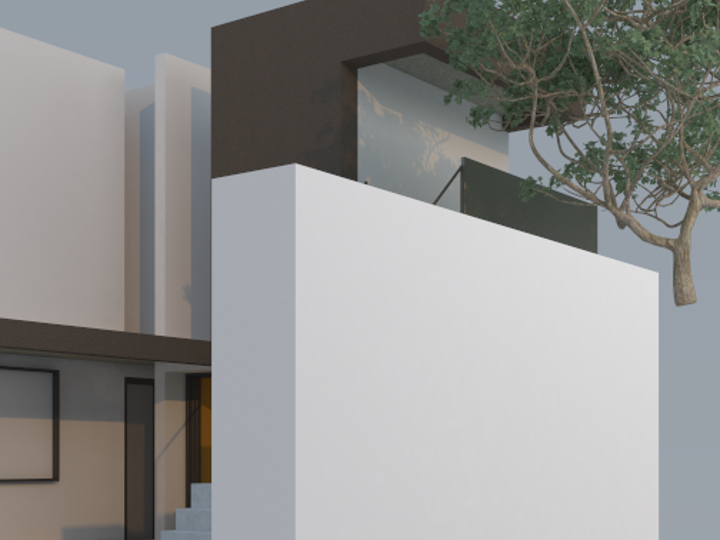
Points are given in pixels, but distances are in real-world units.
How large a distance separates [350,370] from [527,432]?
181 centimetres

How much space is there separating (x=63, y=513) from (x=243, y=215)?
9377mm

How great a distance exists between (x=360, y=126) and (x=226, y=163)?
158 centimetres

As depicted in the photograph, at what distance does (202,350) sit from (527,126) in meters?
5.18

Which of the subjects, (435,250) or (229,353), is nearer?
(229,353)

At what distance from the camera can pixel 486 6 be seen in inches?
410

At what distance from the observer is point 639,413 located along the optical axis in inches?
342

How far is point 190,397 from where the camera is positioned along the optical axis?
15.0 metres

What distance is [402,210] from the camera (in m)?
6.38

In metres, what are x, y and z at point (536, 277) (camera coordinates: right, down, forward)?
(1.02, 0.06, 7.55)

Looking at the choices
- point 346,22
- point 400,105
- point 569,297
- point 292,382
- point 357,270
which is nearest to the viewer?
point 292,382

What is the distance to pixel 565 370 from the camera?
7.78 m

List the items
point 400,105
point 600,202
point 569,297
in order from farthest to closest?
point 400,105 → point 600,202 → point 569,297

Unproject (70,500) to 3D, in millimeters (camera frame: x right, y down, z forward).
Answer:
(-3365, 2662, 14316)

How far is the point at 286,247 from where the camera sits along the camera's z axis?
565 centimetres

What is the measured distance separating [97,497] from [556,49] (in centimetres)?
731

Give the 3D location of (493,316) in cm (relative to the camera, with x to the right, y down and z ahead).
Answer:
(73, 26, 709)

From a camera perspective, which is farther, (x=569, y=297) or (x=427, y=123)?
(x=427, y=123)

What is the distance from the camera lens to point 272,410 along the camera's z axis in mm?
5585

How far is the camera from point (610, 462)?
826cm

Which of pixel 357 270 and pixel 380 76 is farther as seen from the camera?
pixel 380 76

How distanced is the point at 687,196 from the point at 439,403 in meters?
6.55

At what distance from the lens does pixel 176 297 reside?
49.2ft
